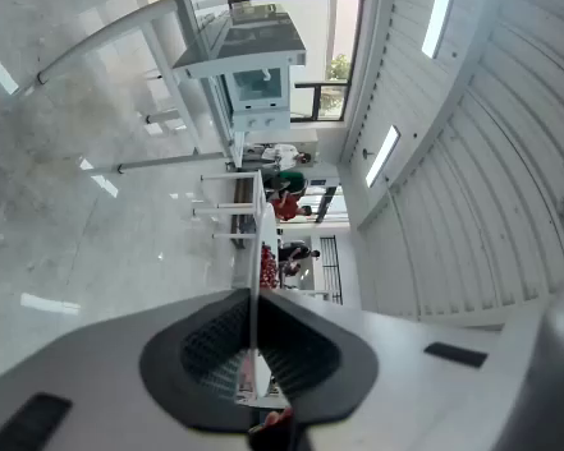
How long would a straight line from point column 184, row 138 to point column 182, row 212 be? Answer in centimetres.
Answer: 70.4 centimetres
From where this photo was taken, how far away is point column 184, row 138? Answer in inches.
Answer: 59.8 inches
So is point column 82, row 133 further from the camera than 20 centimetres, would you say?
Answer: yes
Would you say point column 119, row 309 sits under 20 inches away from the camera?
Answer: no
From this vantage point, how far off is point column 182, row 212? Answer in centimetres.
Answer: 156.8 centimetres
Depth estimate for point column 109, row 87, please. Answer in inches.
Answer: 24.2 inches
